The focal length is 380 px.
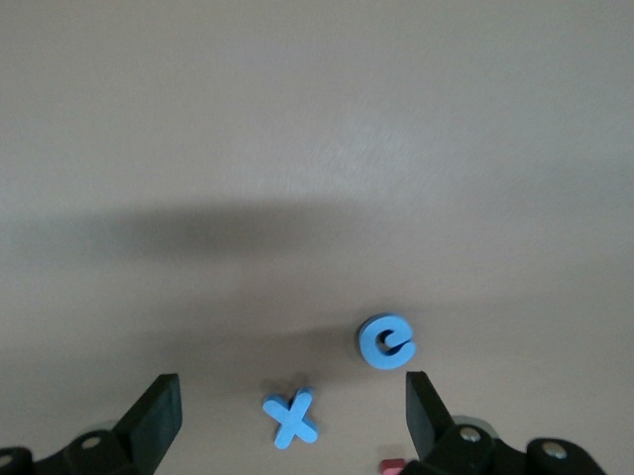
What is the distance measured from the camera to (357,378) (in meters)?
0.23

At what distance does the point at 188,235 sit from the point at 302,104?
0.10 m

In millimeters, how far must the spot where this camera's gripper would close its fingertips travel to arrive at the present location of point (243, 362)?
69

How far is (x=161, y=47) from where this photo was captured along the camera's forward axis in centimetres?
20.4

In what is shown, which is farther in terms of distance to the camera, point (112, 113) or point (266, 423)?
point (266, 423)

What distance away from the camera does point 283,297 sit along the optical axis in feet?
0.72

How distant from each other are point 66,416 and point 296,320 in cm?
14.5

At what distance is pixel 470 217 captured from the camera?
0.22m

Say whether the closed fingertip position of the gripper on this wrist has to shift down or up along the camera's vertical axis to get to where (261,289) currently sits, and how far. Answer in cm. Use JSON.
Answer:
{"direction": "up", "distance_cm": 3.1}

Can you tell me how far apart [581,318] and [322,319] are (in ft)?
0.52

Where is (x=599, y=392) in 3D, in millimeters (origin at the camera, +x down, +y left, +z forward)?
(96, -176, 238)

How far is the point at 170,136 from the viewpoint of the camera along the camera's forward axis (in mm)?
208

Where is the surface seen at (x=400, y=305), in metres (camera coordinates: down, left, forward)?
(0.039, -0.048, 0.225)

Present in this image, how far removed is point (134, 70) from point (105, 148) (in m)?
0.04

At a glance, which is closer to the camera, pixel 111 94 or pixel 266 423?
pixel 111 94

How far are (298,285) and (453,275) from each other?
9.1 cm

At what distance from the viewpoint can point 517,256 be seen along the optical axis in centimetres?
22.6

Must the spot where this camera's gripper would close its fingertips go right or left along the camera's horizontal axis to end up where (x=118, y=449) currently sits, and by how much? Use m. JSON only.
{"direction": "left", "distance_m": 0.042}

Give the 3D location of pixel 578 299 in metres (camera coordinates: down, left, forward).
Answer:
(0.037, -0.158, 0.231)

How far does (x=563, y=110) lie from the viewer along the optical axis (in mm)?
219

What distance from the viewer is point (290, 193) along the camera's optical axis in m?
0.21

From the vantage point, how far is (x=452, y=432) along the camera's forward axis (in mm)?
105

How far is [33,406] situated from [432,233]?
0.823ft

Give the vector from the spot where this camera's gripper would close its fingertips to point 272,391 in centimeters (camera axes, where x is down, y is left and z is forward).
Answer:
(3.0, 1.6, 6.2)
